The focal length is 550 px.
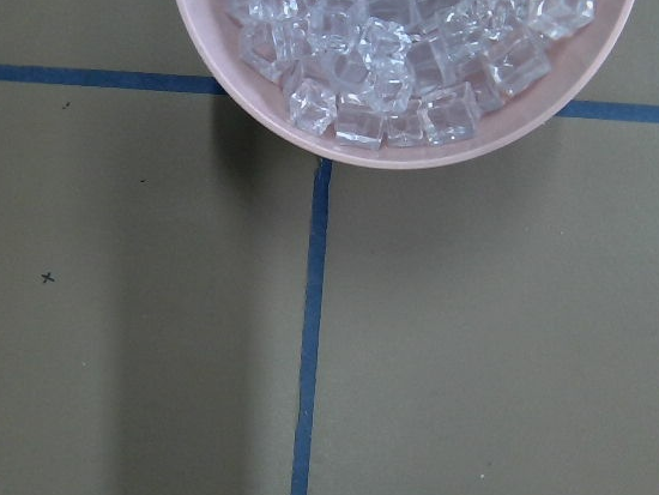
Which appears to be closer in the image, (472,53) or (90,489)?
(472,53)

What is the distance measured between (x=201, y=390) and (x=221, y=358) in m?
0.023

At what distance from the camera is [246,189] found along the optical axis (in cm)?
33.8

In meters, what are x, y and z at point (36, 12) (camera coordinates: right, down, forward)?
(-0.180, -0.144, 0.330)

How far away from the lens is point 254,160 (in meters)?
0.336

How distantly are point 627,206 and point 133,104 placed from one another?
305mm

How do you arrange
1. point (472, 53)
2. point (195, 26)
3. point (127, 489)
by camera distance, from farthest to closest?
point (127, 489) > point (472, 53) > point (195, 26)

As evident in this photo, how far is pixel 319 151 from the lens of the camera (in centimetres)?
24.5

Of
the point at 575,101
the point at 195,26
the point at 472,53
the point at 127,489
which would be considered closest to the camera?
the point at 195,26

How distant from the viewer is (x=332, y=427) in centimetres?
34.9

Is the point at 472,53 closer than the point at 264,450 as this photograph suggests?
Yes

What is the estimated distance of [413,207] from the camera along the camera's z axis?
33.8 centimetres

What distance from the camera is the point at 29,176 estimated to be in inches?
13.33

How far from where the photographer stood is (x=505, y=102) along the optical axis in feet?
0.886

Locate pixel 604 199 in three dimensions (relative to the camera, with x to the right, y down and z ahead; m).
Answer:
(0.165, -0.029, 0.337)

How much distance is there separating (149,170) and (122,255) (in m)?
0.056

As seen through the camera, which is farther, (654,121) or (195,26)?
(654,121)

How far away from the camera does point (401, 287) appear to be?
1.122 feet

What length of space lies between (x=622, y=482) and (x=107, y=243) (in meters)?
0.352

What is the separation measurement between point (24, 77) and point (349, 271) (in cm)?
23.4

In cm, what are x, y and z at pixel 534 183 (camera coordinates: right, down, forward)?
(12.3, -3.8, 33.6)

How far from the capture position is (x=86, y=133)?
336 mm

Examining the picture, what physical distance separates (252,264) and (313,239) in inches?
1.61
